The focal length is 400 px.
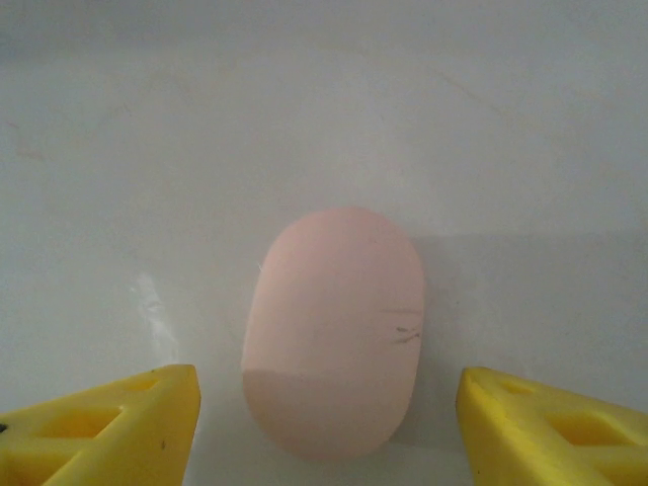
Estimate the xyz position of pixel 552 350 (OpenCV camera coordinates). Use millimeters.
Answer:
(63, 30, 107)

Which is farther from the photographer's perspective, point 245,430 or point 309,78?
point 309,78

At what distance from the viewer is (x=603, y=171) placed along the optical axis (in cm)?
11.8

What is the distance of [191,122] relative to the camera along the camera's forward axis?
0.459ft

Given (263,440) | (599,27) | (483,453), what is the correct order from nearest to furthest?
(483,453) → (263,440) → (599,27)

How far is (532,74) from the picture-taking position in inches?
5.09

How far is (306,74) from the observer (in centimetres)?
14.0

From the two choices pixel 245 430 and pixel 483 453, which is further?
pixel 245 430

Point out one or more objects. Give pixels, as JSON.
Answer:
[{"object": "closed pink oval charging case", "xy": [334, 324]}]

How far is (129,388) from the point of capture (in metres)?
0.078

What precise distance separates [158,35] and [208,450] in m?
0.148

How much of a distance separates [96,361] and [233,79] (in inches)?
4.13

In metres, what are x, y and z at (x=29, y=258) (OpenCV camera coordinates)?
(-0.099, 0.006, 0.133)

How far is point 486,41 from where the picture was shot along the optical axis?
0.135m

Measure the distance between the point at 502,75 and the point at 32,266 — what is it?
0.170 metres

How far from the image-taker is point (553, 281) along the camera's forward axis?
111 mm

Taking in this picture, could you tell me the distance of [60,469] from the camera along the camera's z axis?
0.180 ft

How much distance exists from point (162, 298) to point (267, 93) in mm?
78
